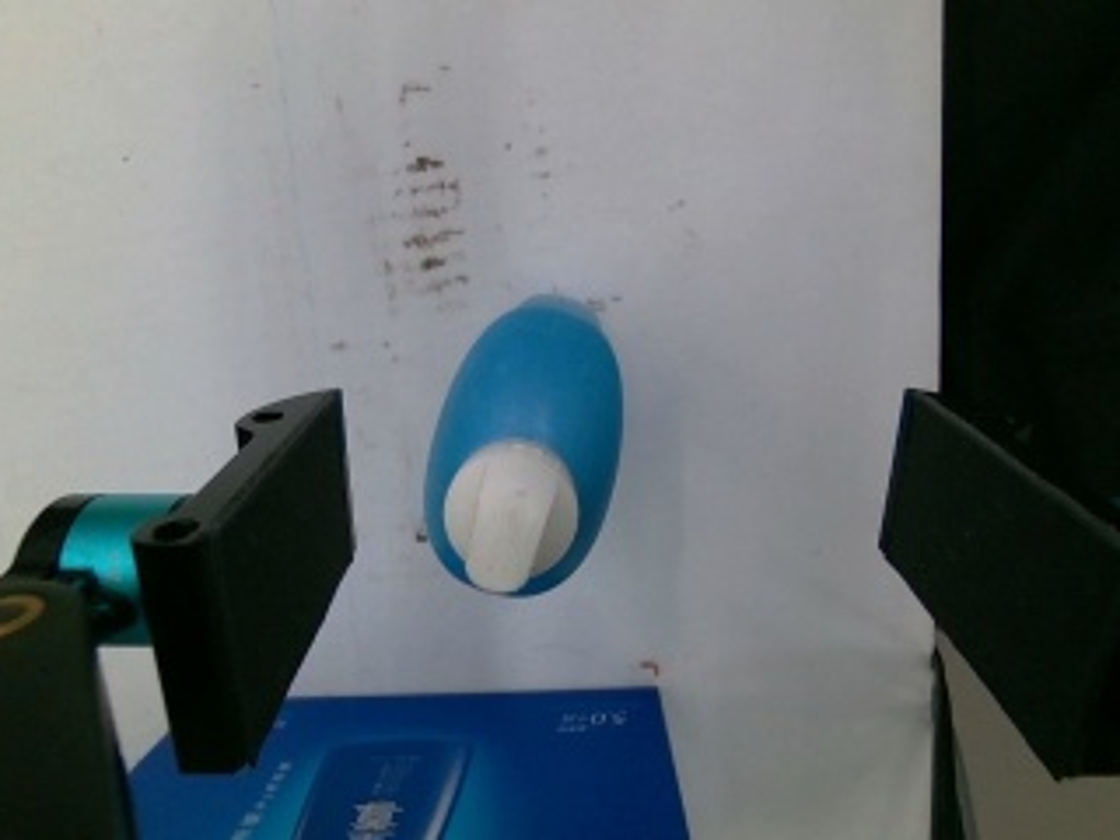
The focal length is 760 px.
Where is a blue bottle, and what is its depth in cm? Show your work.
Location: (523, 449)
Edges: (438, 422), (618, 467)
Size in pixels = sqrt((618 - 438)**2 + (467 - 422)**2) = 186 px
Actual size ~ 5.1 cm
Distance from the camera = focal length * actual size / size in pixels = 760 * 5.1 / 186 = 20.8 cm
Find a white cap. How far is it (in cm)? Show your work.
Location: (509, 498)
Edges: (452, 545), (569, 481)
Size in pixels = sqrt((569 - 452)**2 + (545 - 481)**2) = 133 px
Actual size ~ 3.2 cm
Distance from the camera = focal length * actual size / size in pixels = 760 * 3.2 / 133 = 18.3 cm
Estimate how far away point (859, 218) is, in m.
0.35
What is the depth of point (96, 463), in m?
0.38
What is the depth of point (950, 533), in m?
0.09
